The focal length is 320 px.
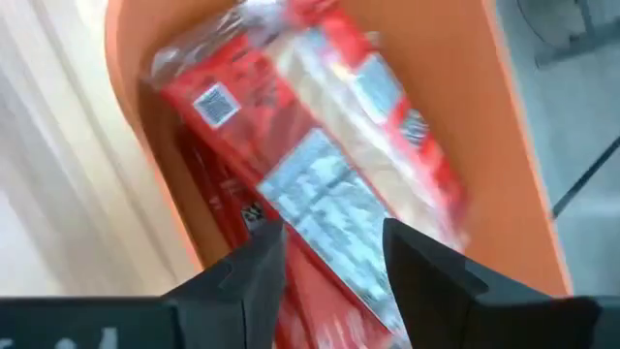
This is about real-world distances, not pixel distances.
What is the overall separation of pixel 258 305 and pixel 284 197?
8.2cm

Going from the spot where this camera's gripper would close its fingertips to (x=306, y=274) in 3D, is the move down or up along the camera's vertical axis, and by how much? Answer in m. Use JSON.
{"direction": "down", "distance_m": 0.031}

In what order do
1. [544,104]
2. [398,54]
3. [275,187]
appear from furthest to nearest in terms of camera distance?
[544,104], [398,54], [275,187]

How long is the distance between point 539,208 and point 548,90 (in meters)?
2.50

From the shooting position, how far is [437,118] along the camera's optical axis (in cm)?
20.4

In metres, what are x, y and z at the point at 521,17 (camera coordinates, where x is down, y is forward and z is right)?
(-1.022, 1.998, 1.381)

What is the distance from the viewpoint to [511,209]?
0.20 meters

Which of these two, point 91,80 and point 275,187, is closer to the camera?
point 275,187

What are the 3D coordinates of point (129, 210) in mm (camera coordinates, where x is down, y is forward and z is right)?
(21, 189, -109)

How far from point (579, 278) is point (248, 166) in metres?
2.93

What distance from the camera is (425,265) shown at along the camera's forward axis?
0.245ft

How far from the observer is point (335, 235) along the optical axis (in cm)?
15.9

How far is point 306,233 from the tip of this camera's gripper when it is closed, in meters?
0.05

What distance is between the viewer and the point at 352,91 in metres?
0.16

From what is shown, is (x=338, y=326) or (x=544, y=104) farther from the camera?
(x=544, y=104)

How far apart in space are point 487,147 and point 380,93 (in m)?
0.08

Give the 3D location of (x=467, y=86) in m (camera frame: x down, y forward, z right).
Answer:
(-0.053, 0.185, 0.095)

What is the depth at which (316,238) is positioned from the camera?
155 mm

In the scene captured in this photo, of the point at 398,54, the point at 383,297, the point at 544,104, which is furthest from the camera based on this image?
the point at 544,104

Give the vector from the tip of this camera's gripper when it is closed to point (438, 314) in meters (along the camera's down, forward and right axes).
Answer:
(0.013, -0.039, 0.019)

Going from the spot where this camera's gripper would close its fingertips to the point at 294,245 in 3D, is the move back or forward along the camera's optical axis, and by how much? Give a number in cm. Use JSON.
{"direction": "forward", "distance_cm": 4.7}

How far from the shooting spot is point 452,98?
0.19m

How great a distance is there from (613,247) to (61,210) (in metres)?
3.56

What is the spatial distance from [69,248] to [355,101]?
7.00 inches

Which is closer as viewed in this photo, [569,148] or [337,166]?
[337,166]

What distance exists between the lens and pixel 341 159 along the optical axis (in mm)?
159

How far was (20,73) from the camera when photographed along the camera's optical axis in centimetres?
16.8
